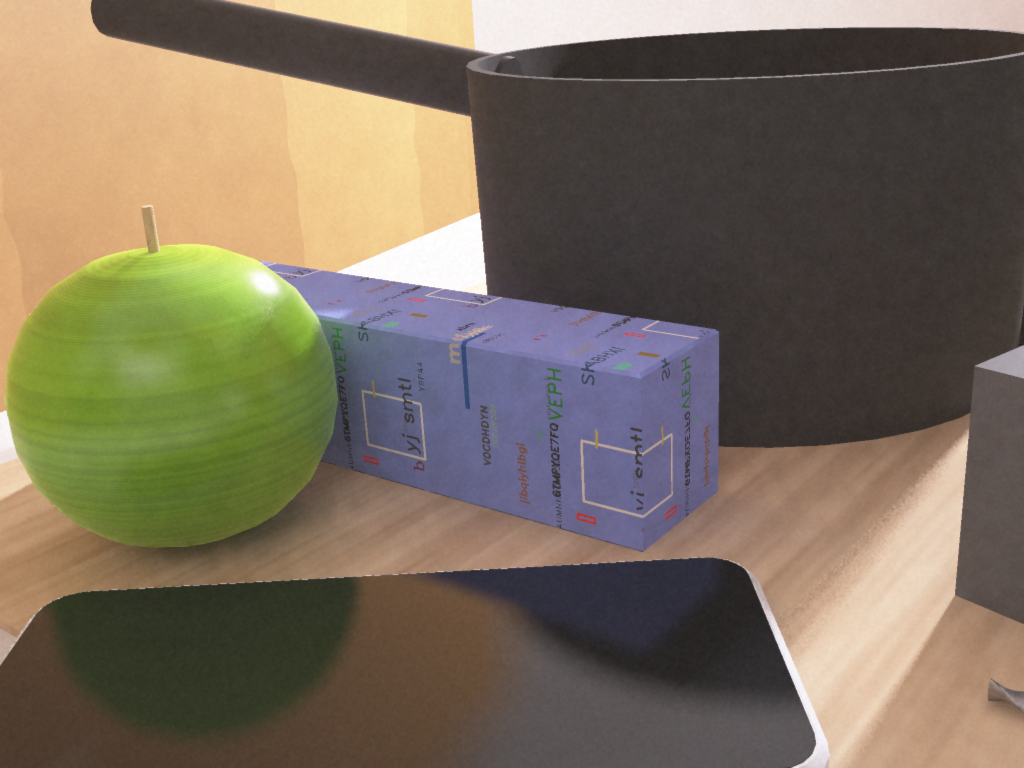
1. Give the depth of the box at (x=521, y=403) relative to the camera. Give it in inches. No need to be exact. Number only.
10
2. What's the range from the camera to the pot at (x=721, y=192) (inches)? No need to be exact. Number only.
11
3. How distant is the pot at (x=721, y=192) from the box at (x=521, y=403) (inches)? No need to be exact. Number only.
3
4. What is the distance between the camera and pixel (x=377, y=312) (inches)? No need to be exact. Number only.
12
